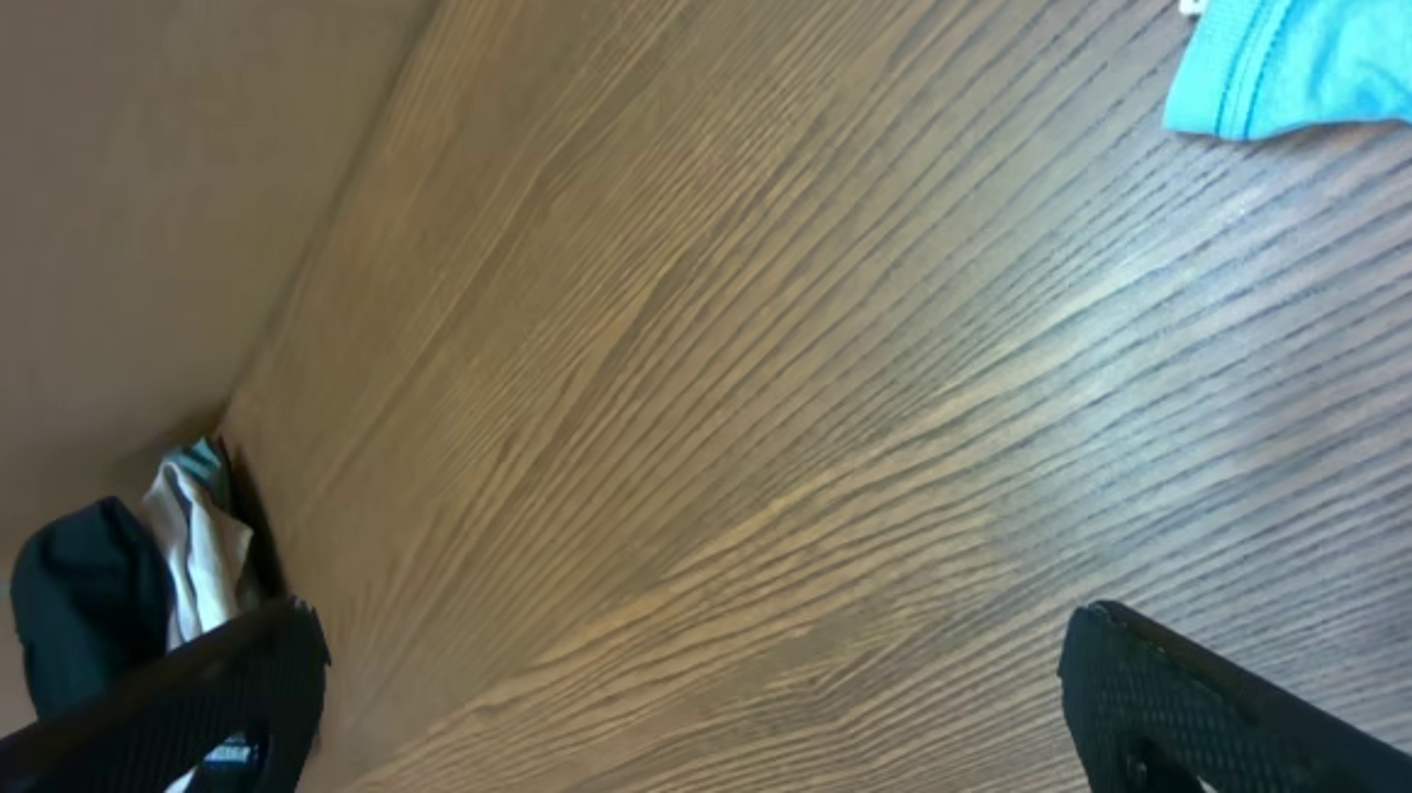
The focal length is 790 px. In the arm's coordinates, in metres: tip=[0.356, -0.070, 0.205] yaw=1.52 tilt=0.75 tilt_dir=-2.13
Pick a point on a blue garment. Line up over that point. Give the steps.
Blue garment: at (1335, 40)
Spot straight below the gripper: (1106, 417)
Offset right in the picture ≈ 0.054 m
Offset up in the picture ≈ 0.104 m
Picture right, in the arm's axes = (cos(yaw), sin(yaw)) = (cos(1.52), sin(1.52)) = (0.051, 0.999)
Picture up, in the arm's axes = (-sin(yaw), cos(yaw)) = (-0.999, 0.051)
Move = offset right × picture right + offset up × picture up = 0.054 × (0.051, 0.999) + 0.104 × (-0.999, 0.051) = (-0.101, 0.059) m
Target = tip + move = (0.356, -0.070) + (-0.101, 0.059) = (0.255, -0.011) m
Length of the move = √((-0.101)² + 0.059²) = 0.117 m
Lined up before moving (within 0.02 m)? 0.117 ≥ 0.02, so no
